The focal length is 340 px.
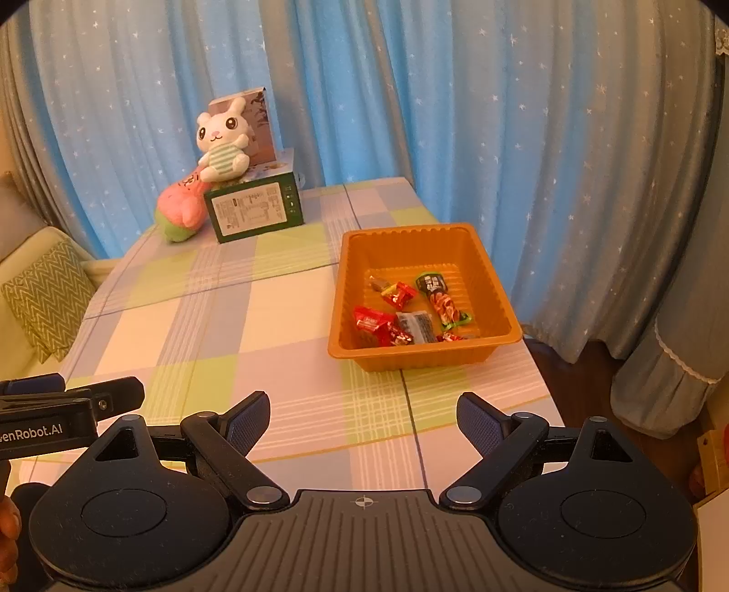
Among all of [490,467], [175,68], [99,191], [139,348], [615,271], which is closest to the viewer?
[490,467]

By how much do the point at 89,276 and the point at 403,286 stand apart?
58.06 inches

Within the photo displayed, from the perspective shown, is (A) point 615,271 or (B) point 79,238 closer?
(A) point 615,271

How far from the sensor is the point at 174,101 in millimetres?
808

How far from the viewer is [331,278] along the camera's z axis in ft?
1.885

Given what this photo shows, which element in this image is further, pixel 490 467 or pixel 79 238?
pixel 79 238

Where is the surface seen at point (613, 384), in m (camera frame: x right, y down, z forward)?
(1.043, 0.287, 1.123)

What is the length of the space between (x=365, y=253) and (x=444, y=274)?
0.444 ft

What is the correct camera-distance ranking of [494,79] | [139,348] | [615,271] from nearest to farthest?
1. [139,348]
2. [494,79]
3. [615,271]

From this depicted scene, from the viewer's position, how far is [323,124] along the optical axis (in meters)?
0.863

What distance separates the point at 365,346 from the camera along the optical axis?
1.332 ft

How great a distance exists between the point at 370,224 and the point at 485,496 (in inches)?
26.72

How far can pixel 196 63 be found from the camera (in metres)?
0.745

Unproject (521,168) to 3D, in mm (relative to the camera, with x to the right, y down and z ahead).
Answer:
(470, -436, 871)

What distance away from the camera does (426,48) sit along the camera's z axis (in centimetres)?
68.1

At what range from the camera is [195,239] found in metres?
0.761

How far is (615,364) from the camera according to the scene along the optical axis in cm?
120.4

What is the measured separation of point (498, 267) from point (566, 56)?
2.499 feet

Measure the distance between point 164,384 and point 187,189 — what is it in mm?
524

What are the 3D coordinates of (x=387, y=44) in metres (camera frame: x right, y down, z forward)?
(0.063, -0.680, 0.661)

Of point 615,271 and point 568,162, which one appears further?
point 615,271

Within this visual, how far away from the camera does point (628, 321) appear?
3.532 ft

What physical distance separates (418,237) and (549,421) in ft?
1.141
